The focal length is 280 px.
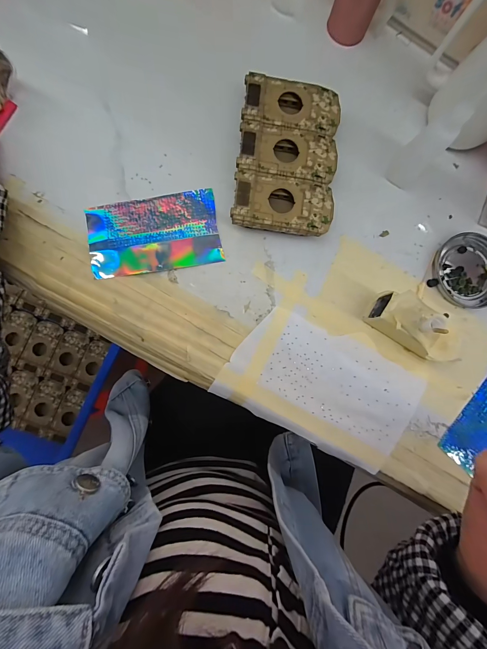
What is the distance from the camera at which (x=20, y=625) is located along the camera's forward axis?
0.115m

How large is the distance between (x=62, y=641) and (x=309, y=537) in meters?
0.191

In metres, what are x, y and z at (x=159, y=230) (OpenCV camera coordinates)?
(-0.083, -0.094, 0.275)

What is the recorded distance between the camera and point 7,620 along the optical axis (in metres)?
0.115

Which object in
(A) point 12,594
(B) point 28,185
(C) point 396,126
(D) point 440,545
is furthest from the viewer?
(C) point 396,126

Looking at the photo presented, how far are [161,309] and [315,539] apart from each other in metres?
0.248

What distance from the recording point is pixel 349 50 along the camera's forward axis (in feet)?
1.026

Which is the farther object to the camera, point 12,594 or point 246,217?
point 246,217

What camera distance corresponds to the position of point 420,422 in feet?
0.919

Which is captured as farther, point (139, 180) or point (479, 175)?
point (479, 175)

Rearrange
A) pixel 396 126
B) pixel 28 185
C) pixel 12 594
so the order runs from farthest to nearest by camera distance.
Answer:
pixel 396 126
pixel 28 185
pixel 12 594

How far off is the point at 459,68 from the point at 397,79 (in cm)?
6.4

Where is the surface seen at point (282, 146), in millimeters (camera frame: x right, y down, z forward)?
(38, -173, 268)

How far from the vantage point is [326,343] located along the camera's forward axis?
10.90 inches

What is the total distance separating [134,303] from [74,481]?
0.478ft

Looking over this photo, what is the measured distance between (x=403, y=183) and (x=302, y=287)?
6.34 inches

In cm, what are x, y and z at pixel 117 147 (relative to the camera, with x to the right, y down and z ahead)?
(-12.7, -17.9, 27.8)

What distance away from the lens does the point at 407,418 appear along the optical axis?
0.279m

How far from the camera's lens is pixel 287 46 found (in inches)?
11.80

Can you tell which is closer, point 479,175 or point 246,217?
point 246,217

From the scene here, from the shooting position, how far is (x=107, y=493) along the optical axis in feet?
0.627

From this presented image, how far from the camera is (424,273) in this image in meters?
0.293

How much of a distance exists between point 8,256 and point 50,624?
10.88 inches
